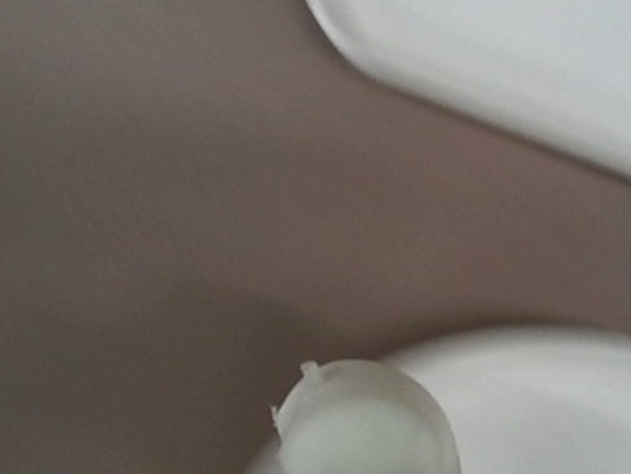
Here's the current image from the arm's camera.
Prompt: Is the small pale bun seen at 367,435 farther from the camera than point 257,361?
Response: nope

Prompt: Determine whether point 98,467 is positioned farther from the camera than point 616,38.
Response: yep

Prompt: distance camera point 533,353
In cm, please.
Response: ~20.7 centimetres

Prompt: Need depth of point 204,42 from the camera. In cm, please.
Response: ~23.0 centimetres

